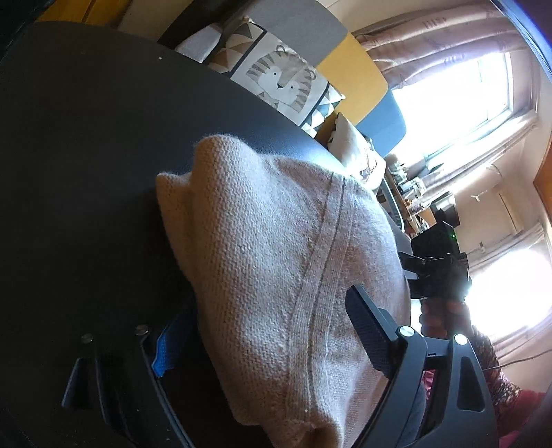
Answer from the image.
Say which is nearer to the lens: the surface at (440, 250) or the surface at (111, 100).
surface at (111, 100)

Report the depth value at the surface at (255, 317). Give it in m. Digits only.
0.087

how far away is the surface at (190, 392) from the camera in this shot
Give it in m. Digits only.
0.082

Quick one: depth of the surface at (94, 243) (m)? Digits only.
0.082

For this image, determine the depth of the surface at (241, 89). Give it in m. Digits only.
0.271

